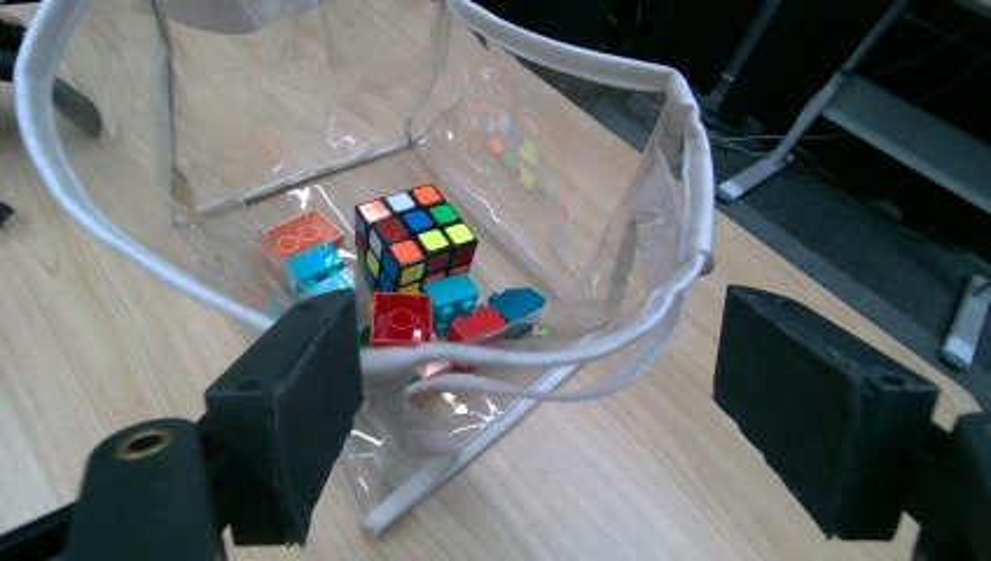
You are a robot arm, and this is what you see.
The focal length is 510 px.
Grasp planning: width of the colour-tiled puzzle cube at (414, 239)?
6.8 centimeters
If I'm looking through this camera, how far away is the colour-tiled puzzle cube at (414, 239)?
30.1 centimeters
